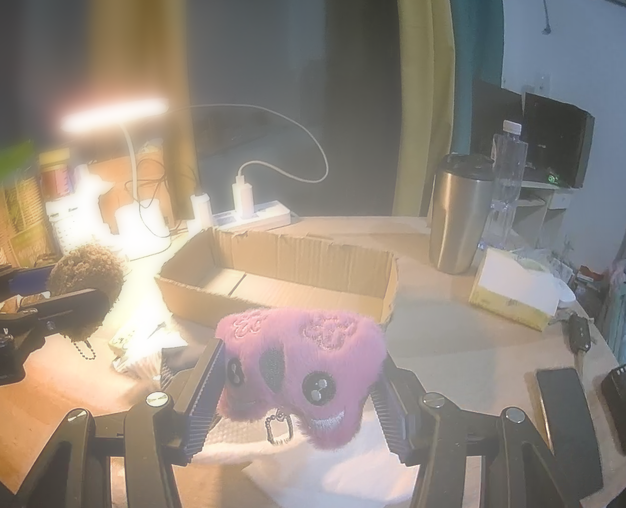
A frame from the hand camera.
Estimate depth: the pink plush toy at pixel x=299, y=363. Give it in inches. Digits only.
4
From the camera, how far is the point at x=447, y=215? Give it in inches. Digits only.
15
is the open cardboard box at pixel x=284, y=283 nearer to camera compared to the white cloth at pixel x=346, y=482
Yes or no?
No.
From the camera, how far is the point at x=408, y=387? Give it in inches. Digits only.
3
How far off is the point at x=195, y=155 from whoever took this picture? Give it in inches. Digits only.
23
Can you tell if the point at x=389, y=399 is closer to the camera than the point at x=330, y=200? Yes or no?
Yes.
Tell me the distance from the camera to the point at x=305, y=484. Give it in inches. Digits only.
6
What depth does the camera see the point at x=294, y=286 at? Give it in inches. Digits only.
15
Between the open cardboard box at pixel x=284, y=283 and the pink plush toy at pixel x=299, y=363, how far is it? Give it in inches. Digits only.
12
